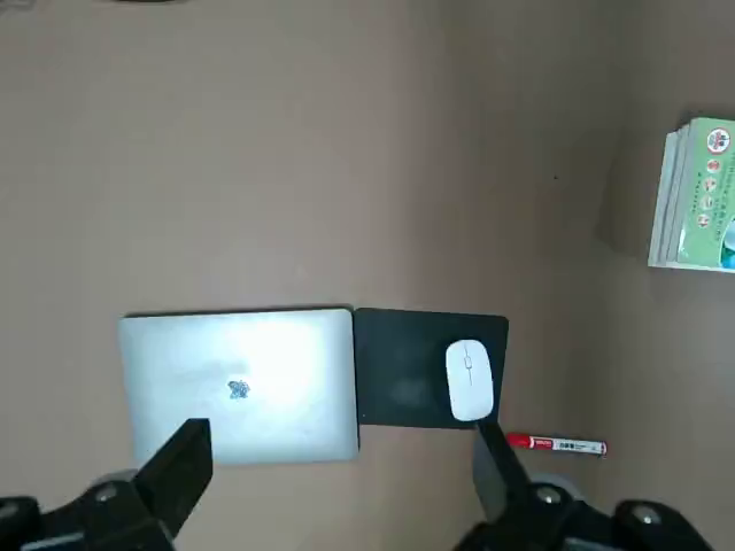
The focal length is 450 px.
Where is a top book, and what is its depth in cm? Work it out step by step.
Pixel: (699, 195)
Edges: (691, 269), (702, 116)
Apparent span = sqrt((702 - 691)^2 + (269 - 116)^2) = 153 px
True span ≈ 18.1 cm
Depth = focal length * true span / apparent span = 450 * 18.1 / 153 = 53.2 cm
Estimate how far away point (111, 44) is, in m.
0.53
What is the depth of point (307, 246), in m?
0.57
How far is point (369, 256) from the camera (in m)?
0.58
